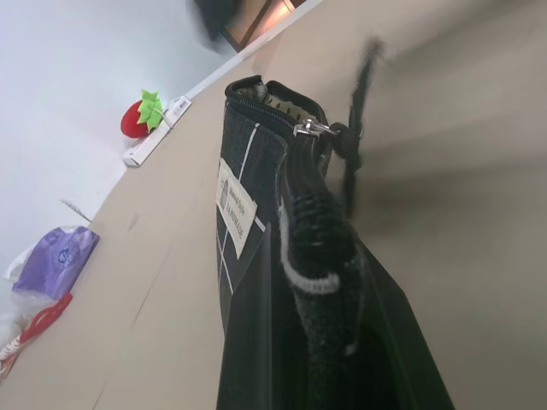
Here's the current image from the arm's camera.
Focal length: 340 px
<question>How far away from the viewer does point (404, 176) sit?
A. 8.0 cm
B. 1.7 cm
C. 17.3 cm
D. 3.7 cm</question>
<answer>C. 17.3 cm</answer>
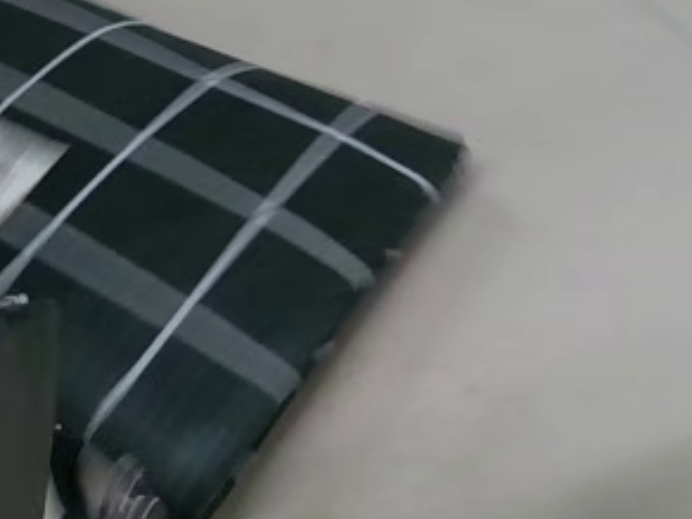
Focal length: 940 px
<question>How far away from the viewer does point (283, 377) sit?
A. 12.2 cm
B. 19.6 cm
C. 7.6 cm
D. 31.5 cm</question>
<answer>B. 19.6 cm</answer>
